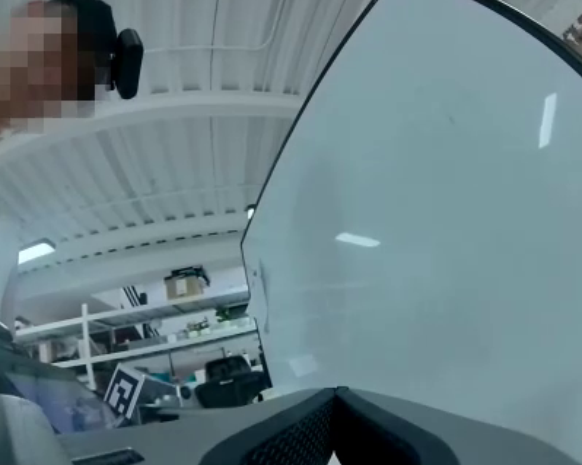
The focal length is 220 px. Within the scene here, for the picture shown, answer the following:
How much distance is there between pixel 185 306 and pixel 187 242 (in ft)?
3.728

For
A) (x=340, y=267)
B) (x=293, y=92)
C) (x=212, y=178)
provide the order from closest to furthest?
(x=340, y=267) → (x=293, y=92) → (x=212, y=178)

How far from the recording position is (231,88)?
1.804 meters

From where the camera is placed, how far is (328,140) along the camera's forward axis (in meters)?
0.537

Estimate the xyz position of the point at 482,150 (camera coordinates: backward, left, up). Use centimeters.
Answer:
(-22.2, -24.2, 12.2)

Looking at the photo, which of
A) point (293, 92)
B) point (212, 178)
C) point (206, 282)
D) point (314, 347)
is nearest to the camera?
point (314, 347)

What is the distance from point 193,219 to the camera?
10.394ft

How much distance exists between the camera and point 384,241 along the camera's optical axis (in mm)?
374

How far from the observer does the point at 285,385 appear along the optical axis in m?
0.814

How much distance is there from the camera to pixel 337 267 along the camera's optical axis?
497mm

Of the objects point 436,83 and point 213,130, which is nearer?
point 436,83

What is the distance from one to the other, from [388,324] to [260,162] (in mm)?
2497

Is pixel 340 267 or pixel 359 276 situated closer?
pixel 359 276

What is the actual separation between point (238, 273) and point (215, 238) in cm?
67.3

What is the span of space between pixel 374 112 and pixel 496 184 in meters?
0.278

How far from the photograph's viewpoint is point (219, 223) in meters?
3.254

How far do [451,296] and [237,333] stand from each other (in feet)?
8.701

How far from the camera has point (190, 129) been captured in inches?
79.60

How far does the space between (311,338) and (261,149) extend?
7.308 feet

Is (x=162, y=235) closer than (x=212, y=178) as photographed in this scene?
No

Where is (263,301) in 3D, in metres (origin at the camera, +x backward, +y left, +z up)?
(-0.957, 0.130, -0.301)

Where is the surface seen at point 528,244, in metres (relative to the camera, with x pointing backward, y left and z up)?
(-0.165, -0.270, 0.001)

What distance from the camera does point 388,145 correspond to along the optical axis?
370mm
